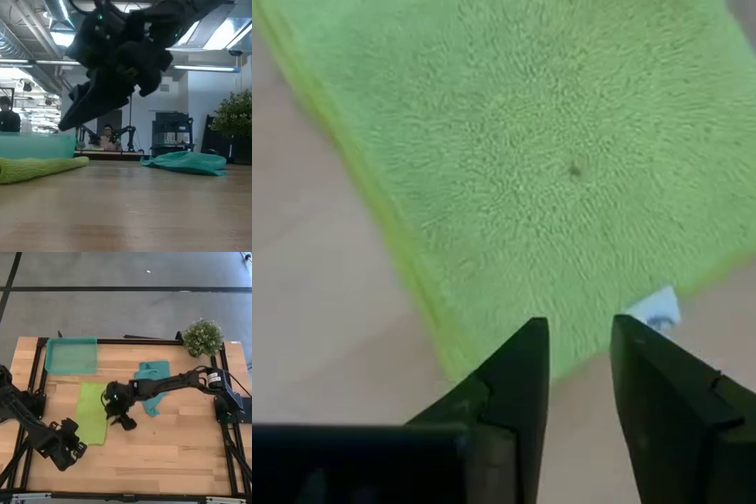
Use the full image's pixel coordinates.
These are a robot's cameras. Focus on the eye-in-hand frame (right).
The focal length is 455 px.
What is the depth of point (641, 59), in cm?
16.9
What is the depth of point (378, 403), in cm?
15.2
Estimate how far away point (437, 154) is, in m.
0.157
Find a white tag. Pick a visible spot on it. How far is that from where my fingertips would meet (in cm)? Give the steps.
Where the fingertips would meet: at (569, 336), depth ≈ 11.0 cm
White tag: at (655, 308), depth ≈ 16.5 cm
Forward = object depth − fingertip depth = 16.5 − 11.0 = 5.5 cm
Right of the fingertips ≈ 3.7 cm
Down from the fingertips ≈ 0.0 cm
Total distance = √(forward² + right² + down²) = √(5.5² + 3.7² + 0.0²) = 6.6 cm
